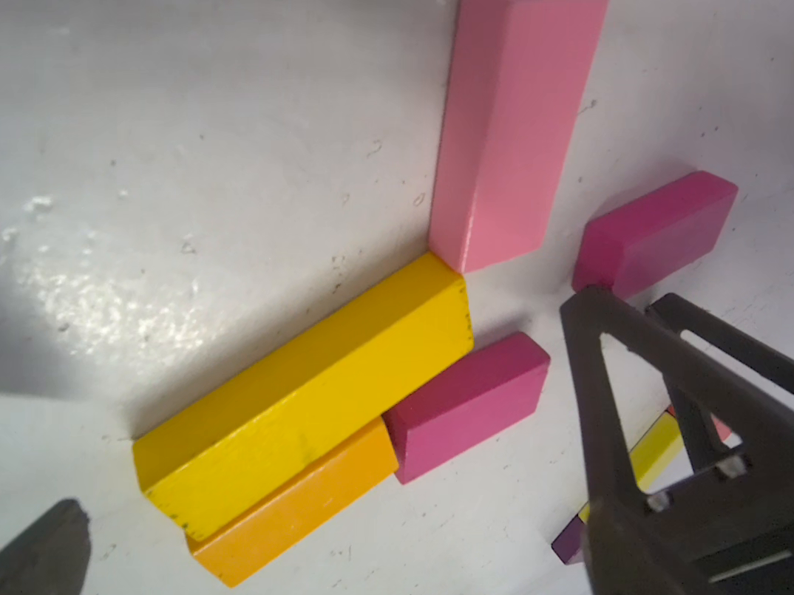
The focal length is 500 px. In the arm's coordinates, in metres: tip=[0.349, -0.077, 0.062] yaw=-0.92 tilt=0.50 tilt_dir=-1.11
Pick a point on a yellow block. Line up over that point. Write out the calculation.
Yellow block: at (304, 401)
Where the gripper would land: (281, 410)
Gap right in the image ≈ 0.006 m
Gap up in the image ≈ -0.001 m
Image right, in the arm's axes = (cos(yaw), sin(yaw)) = (cos(-0.92), sin(-0.92)) = (0.606, -0.796)
Image up, in the arm's axes = (-sin(yaw), cos(yaw)) = (0.796, 0.606)
Move = gap right · image right + gap up · image up = 0.006 · (0.606, -0.796) + (-0.001) · (0.796, 0.606) = (0.003, -0.005) m
New position = tip + move = (0.349, -0.077) + (0.003, -0.005) = (0.352, -0.082) m
Length of the move = √(0.003² + (-0.005)²) = 0.006 m
Lined up already (within 0.02 m)? 0.006 < 0.02, so yes
